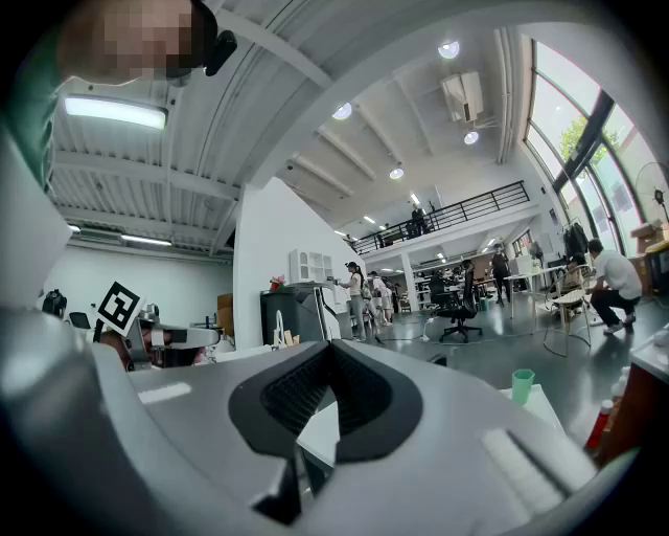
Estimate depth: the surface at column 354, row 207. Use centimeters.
729.5

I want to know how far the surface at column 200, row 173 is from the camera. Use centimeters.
152.0

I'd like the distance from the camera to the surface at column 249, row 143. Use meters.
1.389

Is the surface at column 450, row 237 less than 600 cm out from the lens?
Yep

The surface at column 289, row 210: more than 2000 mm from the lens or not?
Yep

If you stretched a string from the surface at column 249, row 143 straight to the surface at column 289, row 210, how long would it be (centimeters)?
180.2

